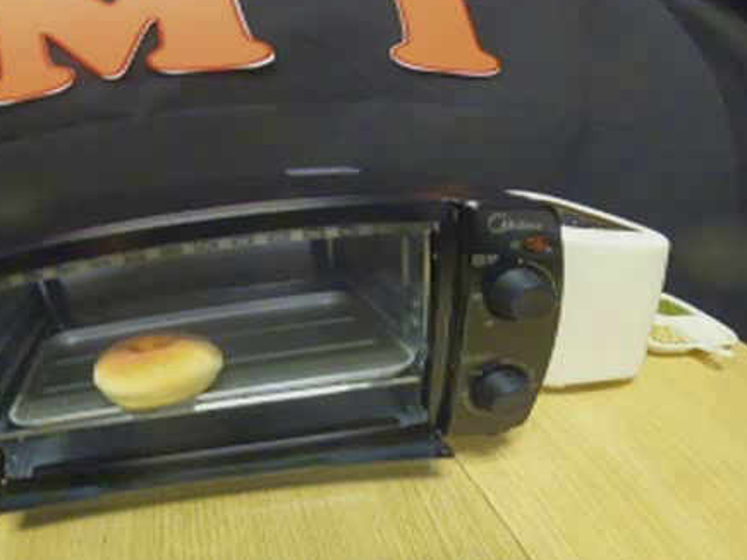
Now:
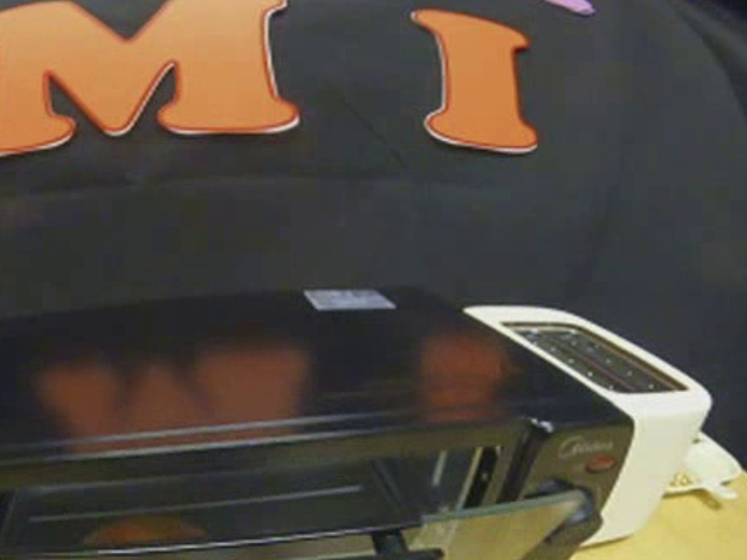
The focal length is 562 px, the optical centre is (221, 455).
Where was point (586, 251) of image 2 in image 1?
[566, 159]
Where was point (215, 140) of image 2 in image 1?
[203, 77]
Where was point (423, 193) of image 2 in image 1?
[401, 109]
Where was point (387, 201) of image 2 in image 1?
[368, 118]
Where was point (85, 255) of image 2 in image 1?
[94, 184]
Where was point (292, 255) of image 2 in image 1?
[286, 170]
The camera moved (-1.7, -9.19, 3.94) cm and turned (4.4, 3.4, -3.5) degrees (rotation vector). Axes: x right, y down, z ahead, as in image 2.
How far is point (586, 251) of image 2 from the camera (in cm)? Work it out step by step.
In image 1: (566, 159)
Lens distortion: too large to triangulate
Estimated depth ≈ 62.0 cm
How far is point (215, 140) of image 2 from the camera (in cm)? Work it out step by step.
In image 1: (203, 77)
Lens distortion: too large to triangulate
Estimated depth ≈ 54.0 cm
